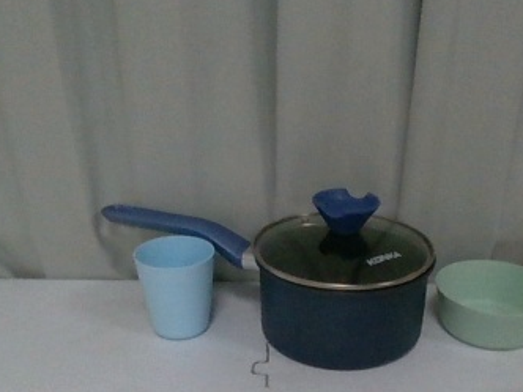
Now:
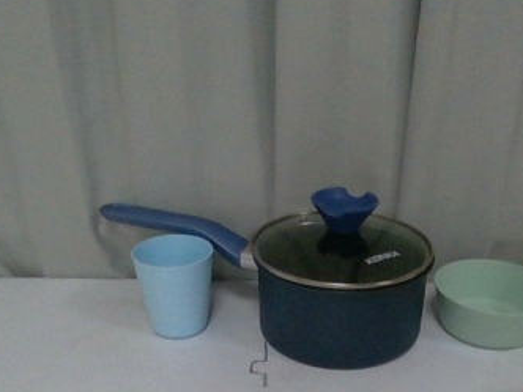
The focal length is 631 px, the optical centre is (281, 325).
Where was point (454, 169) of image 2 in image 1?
[455, 170]
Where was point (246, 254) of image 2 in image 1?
[248, 255]
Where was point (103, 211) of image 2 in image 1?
[104, 212]
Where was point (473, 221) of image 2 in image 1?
[474, 222]
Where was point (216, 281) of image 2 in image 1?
[218, 282]
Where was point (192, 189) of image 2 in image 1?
[194, 190]
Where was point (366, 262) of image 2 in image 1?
[367, 263]
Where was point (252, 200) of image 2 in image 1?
[254, 201]
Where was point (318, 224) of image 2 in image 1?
[320, 225]
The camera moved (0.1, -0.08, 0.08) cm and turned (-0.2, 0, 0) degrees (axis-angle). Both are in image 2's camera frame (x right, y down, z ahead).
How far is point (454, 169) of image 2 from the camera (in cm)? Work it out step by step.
Match in image 1: (455, 170)
Lens distortion: small
Without the rotation = (455, 170) rotated by (0.2, 0, 0) degrees = (455, 168)
Parallax in x = 455 - 454 = 1 px, too small to triangulate
Estimated depth ~ 62.3 cm
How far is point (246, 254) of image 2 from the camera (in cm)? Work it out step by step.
Match in image 1: (248, 255)
Lens distortion: small
Without the rotation = (248, 255) rotated by (0.2, 0, 0) degrees = (248, 253)
Parallax in x = 248 - 246 = 2 px, too small to triangulate
Estimated depth ~ 61.5 cm
